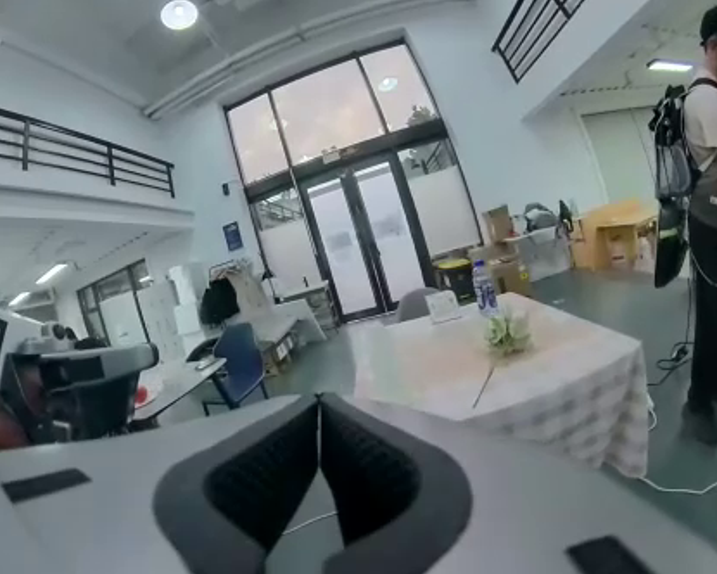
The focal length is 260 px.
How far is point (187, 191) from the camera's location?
3.89m

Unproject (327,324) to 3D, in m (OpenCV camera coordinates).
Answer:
(-0.484, 0.593, 4.100)

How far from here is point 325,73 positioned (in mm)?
3796

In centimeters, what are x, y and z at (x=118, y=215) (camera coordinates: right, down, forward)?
(-315.7, -91.0, 250.1)

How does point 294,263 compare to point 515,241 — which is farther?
point 294,263

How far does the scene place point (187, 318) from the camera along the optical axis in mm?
3676

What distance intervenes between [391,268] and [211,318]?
9.700 feet

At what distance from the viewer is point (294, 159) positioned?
4028 mm

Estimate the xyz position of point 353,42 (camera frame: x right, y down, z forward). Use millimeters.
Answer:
(61, -4134, 3380)

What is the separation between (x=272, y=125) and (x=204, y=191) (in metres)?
1.71

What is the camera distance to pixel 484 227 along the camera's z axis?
12.684 ft

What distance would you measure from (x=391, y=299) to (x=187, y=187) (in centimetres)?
413.4

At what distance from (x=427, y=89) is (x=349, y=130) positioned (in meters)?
1.55

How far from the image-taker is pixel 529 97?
291.0 centimetres

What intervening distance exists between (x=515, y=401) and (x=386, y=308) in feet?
12.40

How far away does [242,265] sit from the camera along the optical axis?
374.2cm

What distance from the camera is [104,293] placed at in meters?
4.64

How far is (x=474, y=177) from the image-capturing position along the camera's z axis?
3679mm

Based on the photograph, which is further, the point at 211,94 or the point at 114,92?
the point at 211,94

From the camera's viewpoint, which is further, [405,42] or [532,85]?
[405,42]

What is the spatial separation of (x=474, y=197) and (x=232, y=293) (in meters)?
4.13
